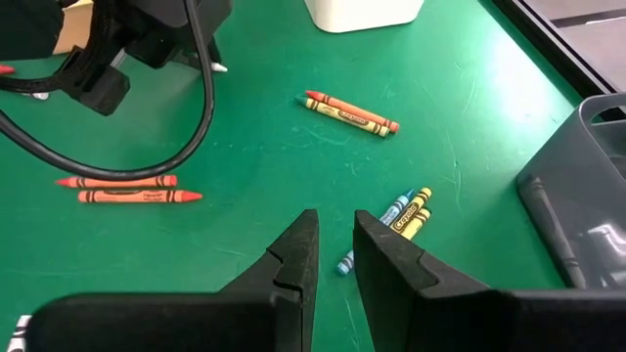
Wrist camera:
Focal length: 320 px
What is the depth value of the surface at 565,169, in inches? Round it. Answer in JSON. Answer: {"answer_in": 8}
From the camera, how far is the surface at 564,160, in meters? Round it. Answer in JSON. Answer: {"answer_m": 0.21}
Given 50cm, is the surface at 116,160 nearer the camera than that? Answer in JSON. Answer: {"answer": true}
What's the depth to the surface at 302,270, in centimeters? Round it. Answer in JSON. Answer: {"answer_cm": 7}
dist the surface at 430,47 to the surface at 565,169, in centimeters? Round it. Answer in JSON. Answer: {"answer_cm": 19}
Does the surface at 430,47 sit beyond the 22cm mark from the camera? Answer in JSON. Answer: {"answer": true}
